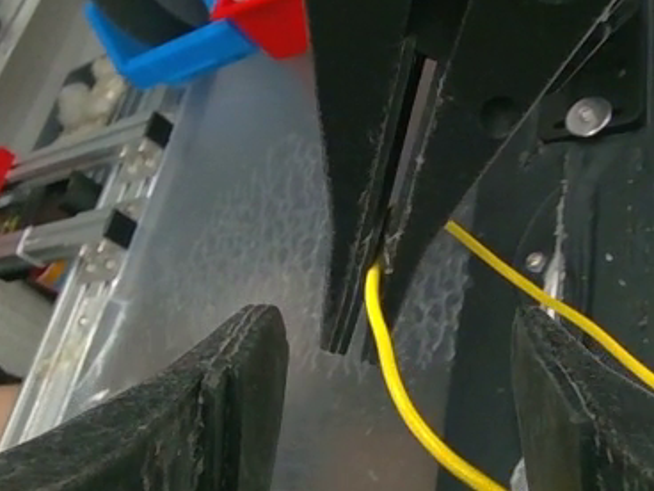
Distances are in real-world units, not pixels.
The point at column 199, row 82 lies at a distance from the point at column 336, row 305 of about 26.9 inches.
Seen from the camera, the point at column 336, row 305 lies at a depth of 7.0 inches.
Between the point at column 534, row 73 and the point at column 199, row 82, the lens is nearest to the point at column 534, row 73.
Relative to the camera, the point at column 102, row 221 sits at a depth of 29.6 inches.
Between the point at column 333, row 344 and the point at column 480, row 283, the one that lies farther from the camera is the point at column 480, row 283.
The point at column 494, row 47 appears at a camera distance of 4.8 inches.
